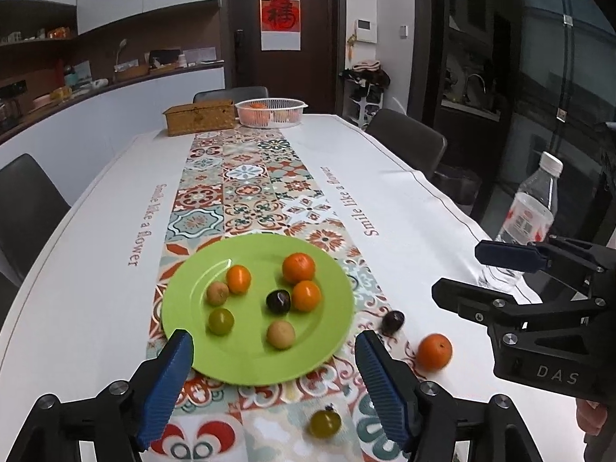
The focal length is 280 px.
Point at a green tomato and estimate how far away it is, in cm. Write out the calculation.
Location: (221, 320)
Edges: (211, 331), (230, 312)
Size in pixels = √((230 - 211)² + (331 - 312)²) = 27 px
True size ≈ 2.8 cm
Depth = focal length · true size / size in pixels = 280 · 2.8 / 27 = 29.0 cm
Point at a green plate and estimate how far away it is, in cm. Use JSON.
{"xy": [241, 357], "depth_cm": 25.8}
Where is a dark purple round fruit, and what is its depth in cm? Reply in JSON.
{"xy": [392, 320], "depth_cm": 27.3}
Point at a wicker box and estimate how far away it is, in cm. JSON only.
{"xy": [213, 114], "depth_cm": 85.2}
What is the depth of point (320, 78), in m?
1.959
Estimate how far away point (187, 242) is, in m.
0.409
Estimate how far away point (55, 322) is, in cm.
29.0
